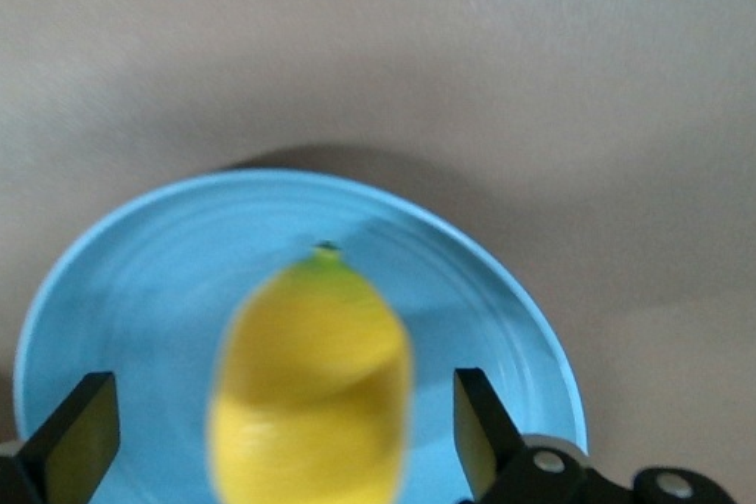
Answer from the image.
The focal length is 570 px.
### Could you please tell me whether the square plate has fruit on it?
The plate is actually round rather than square, and it does have fruit on it.

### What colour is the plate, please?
The plate is blue.

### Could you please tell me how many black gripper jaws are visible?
Two gripper jaws.

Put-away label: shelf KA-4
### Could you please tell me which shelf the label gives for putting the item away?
The label gives shelf KA-4.

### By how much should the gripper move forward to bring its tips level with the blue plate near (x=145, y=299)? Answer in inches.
Approximately 2.1 inches.

